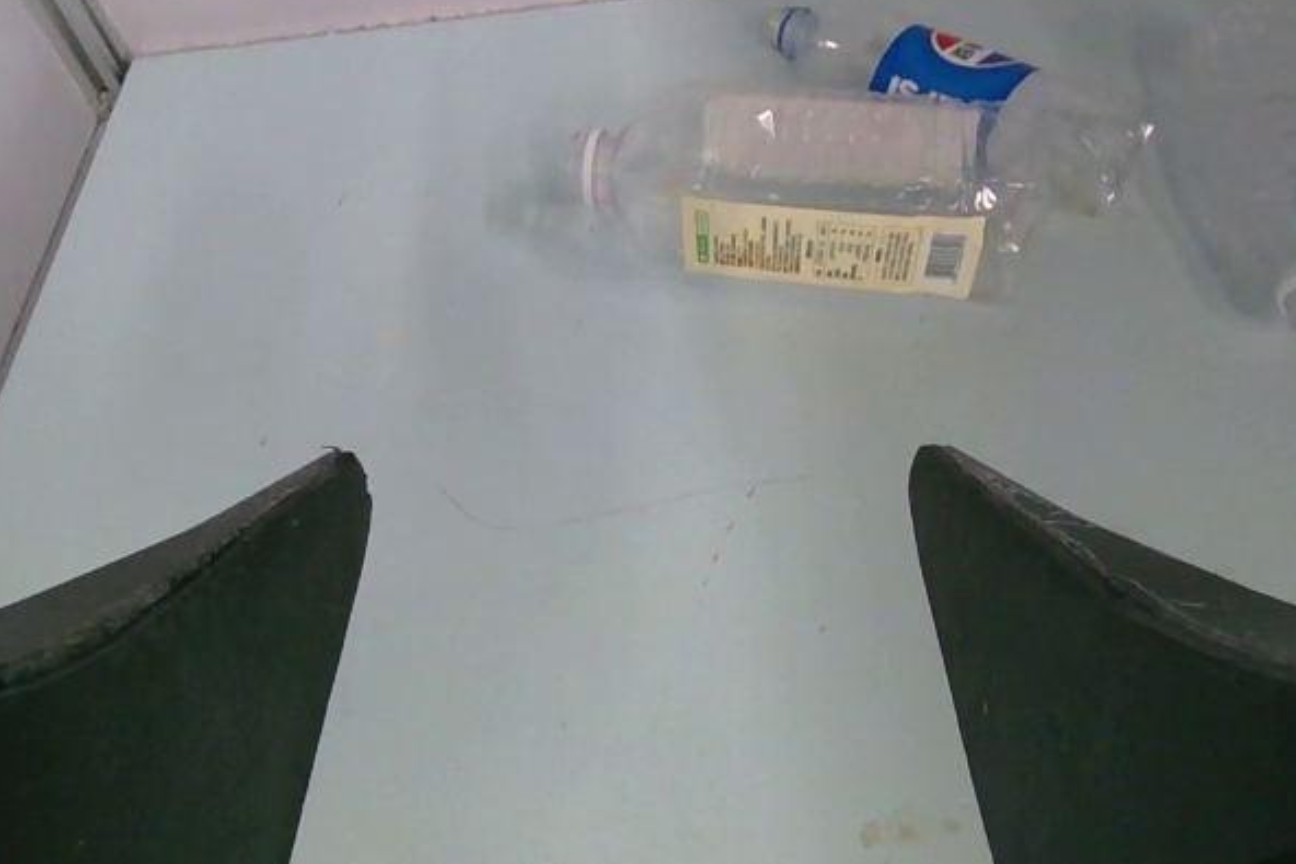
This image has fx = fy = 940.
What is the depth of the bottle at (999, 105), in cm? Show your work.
Actual size ~ 21.3 cm
Endpoints: (798, 7), (1128, 168)
Apparent size = sqrt((1128 - 798)**2 + (168 - 7)**2) = 367 px
Distance = focal length * actual size / apparent size = 940 * 21.3 / 367 = 54.6 cm
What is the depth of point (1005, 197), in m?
0.435
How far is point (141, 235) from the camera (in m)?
0.543
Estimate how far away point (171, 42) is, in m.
0.669
